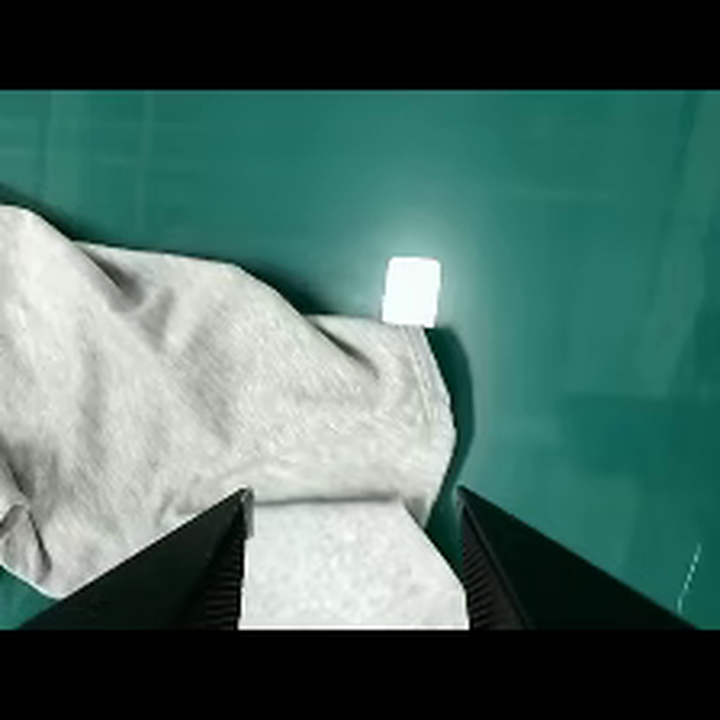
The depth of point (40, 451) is 38.5 cm.
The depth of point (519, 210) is 29.6 cm.
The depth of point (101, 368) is 36.8 cm.
